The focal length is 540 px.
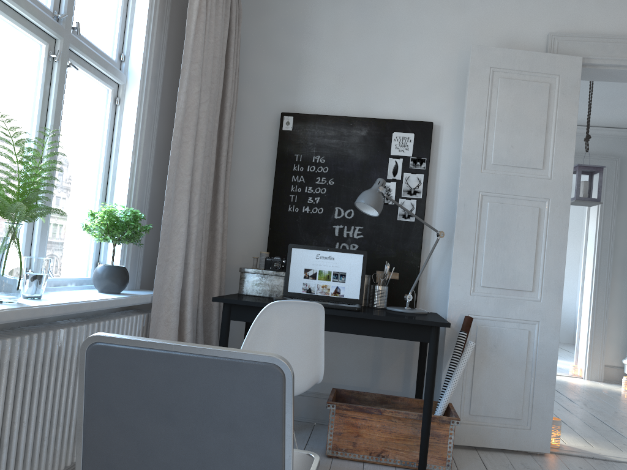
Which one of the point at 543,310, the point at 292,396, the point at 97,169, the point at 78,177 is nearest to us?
the point at 292,396

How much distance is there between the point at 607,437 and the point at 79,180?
12.0 ft

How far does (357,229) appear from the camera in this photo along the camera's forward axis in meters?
3.34

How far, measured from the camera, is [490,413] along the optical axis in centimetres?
312

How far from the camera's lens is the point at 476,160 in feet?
10.4

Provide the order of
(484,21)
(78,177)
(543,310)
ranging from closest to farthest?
(78,177) → (543,310) → (484,21)

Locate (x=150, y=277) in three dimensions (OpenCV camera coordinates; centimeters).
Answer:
(-90, 18, 301)

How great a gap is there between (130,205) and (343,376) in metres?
1.63

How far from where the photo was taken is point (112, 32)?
260 centimetres

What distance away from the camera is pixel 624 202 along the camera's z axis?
608 centimetres

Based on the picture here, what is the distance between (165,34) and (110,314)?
147 cm

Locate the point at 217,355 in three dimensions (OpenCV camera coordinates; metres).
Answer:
(-0.18, 0.21, 1.01)

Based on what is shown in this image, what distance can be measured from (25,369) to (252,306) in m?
1.15

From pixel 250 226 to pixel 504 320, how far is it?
1.64 m

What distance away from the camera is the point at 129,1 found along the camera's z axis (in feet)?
8.76

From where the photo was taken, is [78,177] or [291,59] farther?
[291,59]

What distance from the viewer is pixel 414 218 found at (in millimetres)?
3298

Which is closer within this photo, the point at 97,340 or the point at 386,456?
the point at 97,340

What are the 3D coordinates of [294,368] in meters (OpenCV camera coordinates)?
(-0.08, 0.49, 2.17)

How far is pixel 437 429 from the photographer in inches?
106

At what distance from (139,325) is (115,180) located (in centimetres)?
72

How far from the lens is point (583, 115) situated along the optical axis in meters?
5.74

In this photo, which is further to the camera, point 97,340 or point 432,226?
point 432,226
